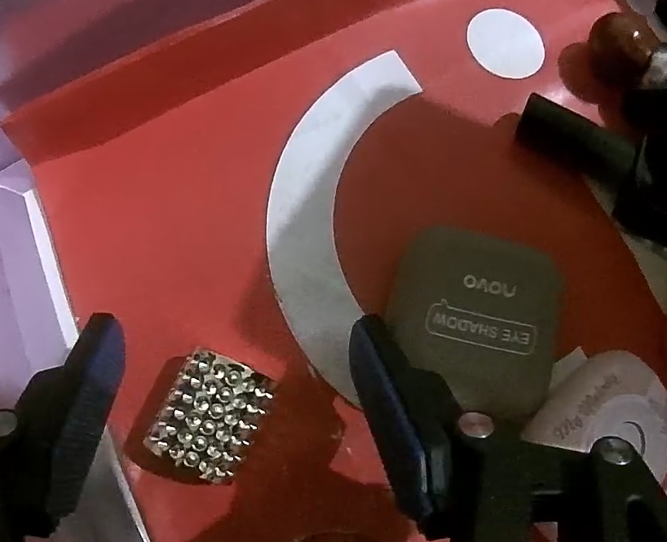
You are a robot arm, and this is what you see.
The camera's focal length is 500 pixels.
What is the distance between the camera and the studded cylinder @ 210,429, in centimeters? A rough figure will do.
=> That's 11 cm.
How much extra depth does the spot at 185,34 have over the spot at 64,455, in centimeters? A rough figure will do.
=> Roughly 7 cm farther from the camera.
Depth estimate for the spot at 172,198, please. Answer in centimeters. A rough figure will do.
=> I'd estimate 15 cm.
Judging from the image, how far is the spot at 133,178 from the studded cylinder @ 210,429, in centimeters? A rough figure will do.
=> Best guess: 9 cm.
